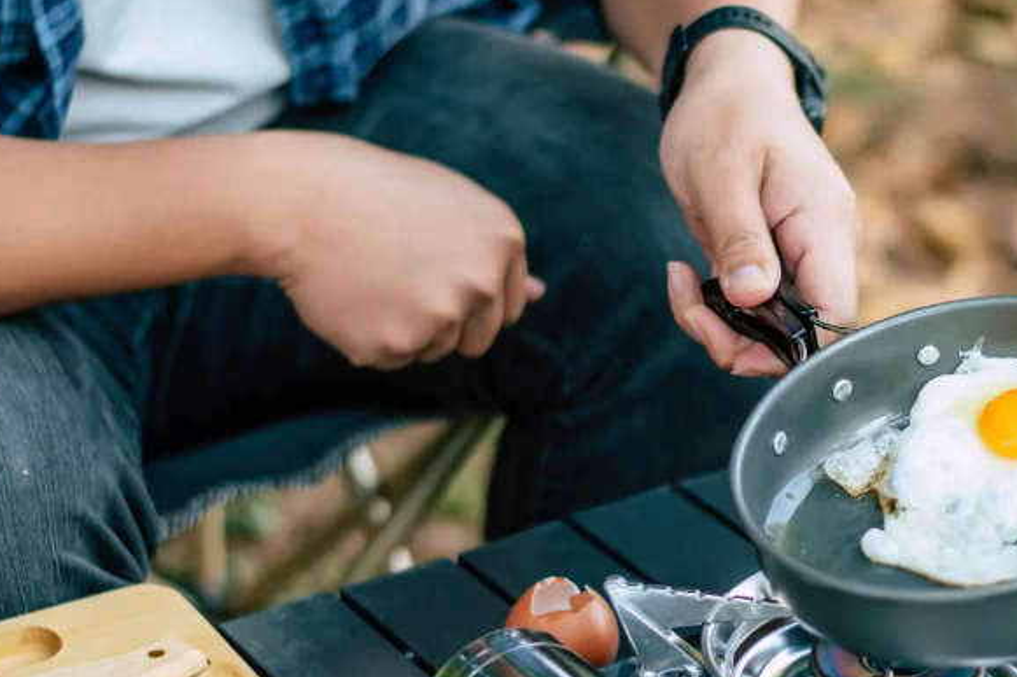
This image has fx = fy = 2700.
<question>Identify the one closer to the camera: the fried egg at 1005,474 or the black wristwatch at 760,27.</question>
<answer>the fried egg</answer>
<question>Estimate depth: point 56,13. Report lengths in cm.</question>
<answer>~123 cm</answer>
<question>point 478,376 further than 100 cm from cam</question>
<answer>yes</answer>
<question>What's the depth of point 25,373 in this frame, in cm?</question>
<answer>~119 cm</answer>
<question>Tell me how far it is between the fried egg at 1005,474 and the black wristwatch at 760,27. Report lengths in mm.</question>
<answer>~370 mm</answer>
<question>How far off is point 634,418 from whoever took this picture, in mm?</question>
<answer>~1362 mm</answer>
